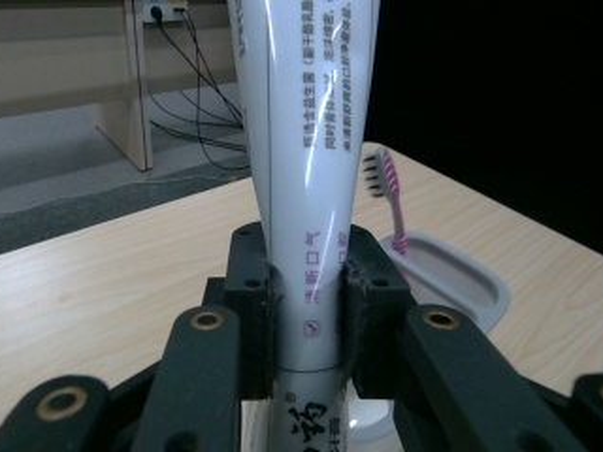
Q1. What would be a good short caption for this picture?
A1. Gripper holding a white tube

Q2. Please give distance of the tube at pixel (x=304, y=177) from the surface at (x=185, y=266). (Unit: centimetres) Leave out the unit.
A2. 32.1

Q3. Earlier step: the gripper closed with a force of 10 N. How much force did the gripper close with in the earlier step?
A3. 10 N

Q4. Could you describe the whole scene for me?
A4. A dark gripper holds a white tube with printed Chinese text above a light wood-grain table. Behind it, a pink and white toothbrush rests on a grey tray. In the background there is a grey floor, some pale furniture and a few black cables hanging from a socket.

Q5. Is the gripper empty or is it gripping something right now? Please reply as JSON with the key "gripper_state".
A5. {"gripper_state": "gripping something"}

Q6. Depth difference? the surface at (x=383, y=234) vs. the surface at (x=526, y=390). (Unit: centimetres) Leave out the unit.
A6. 41.6

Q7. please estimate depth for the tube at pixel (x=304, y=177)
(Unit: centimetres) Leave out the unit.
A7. 8.4

